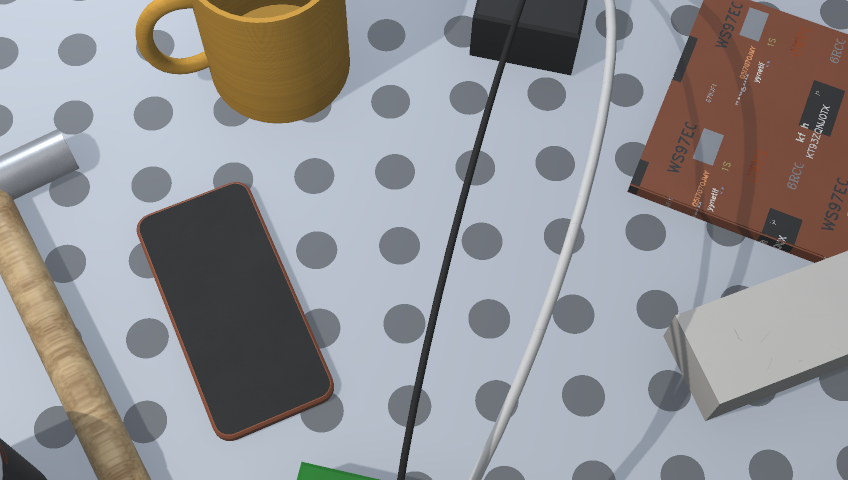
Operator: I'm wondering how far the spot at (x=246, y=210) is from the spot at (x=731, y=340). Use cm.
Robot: 29.1
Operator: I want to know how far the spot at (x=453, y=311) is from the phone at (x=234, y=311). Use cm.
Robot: 12.7
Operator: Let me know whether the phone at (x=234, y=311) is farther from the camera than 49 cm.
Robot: Yes
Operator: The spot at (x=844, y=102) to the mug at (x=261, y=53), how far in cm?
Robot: 36.3
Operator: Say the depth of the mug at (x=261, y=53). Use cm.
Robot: 69.0
